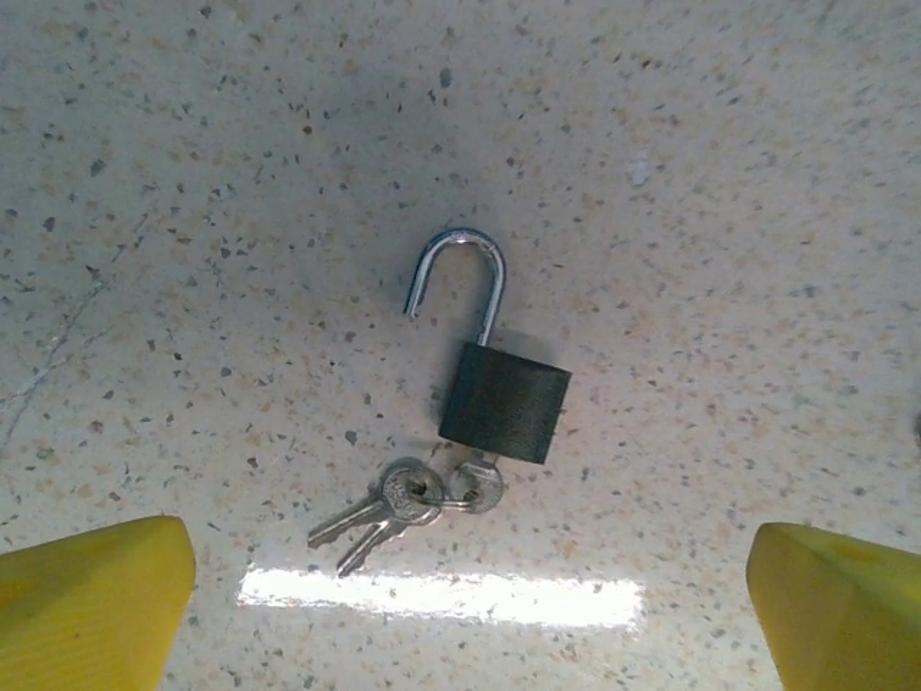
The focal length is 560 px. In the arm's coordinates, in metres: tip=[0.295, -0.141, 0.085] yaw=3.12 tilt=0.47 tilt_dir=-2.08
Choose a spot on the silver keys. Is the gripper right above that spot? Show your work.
Silver keys: at (393, 508)
Where the gripper would land: (411, 446)
Gap right in the image ≈ -0.006 m
Gap up in the image ≈ -0.017 m
Image right, in the arm's axes = (cos(yaw), sin(yaw)) = (cos(3.12), sin(3.12)) = (-1.000, 0.022)
Image up, in the arm's axes = (-sin(yaw), cos(yaw)) = (-0.022, -1.000)
Move = gap right × image right + gap up × image up = -0.006 × (-1.000, 0.022) + (-0.017) × (-0.022, -1.000) = (0.006, 0.017) m
Target = tip + move = (0.295, -0.141) + (0.006, 0.017) = (0.301, -0.124) m
Length of the move = √(0.006² + 0.017²) = 0.018 m
Lined up (within 0.02 m)? 0.018 < 0.02, so yes
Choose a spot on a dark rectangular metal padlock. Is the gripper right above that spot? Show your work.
Dark rectangular metal padlock: at (505, 402)
Where the gripper would land: (411, 446)
Gap right in the image ≈ 0.025 m
Gap up in the image ≈ 0.015 m
Image right, in the arm's axes = (cos(yaw), sin(yaw)) = (cos(3.12), sin(3.12)) = (-1.000, 0.022)
Image up, in the arm's axes = (-sin(yaw), cos(yaw)) = (-0.022, -1.000)
Move = gap right × image right + gap up × image up = 0.025 × (-1.000, 0.022) + 0.015 × (-0.022, -1.000) = (-0.025, -0.014) m
Target = tip + move = (0.295, -0.141) + (-0.025, -0.014) = (0.270, -0.155) m
Length of the move = √((-0.025)² + (-0.014)²) = 0.029 m
Lined up (within 0.02 m)? 0.029 ≥ 0.02, so no
